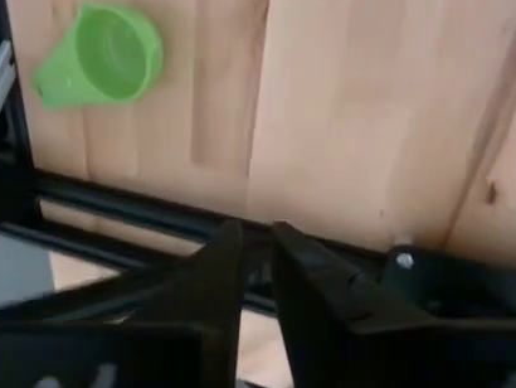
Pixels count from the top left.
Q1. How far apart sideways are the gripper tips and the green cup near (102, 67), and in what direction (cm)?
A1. Estimate: 9.0 centimeters to the left.

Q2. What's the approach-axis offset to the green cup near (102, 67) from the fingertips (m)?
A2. 0.182 meters.

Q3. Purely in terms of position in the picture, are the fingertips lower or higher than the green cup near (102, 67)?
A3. The fingertips are lower in the picture.

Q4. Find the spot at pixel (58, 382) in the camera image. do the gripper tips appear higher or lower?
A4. The gripper tips are higher in the camera image.

